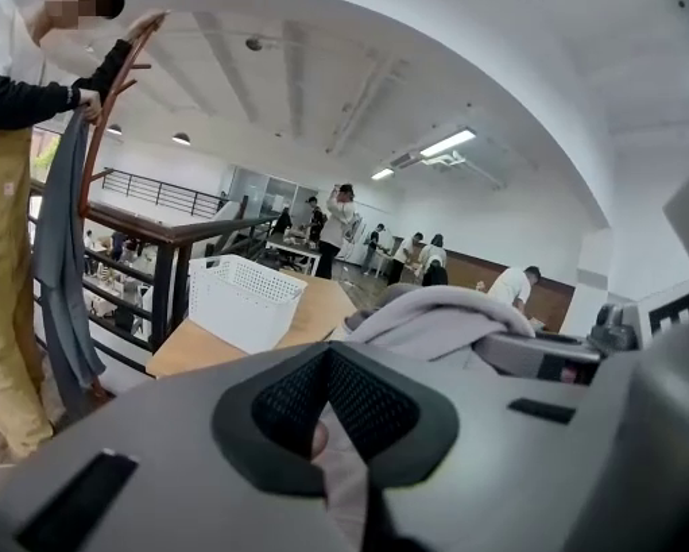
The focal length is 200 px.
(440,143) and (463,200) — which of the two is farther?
(463,200)

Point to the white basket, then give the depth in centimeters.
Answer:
(246,298), 54.7 centimeters

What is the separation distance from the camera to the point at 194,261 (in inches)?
22.19

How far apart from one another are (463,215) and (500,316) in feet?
15.35

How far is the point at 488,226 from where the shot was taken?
3.34 metres

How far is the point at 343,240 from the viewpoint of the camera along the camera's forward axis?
2.79 metres

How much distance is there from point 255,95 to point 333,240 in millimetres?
3990

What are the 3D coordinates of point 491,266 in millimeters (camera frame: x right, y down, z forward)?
(2564, -98, 3194)

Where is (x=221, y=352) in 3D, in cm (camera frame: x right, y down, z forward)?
(-36.8, 24.7, 55.3)

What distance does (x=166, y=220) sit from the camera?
16.017 feet

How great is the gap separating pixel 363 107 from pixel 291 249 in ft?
9.22

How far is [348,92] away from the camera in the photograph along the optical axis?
8.912ft

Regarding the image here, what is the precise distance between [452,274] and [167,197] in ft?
26.56

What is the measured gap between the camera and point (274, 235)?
3022mm

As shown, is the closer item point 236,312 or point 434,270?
point 236,312

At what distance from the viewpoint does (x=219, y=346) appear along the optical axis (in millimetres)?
573

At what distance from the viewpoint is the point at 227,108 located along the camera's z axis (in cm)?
384.2

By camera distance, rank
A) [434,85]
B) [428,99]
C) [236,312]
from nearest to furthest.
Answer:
[236,312] < [434,85] < [428,99]
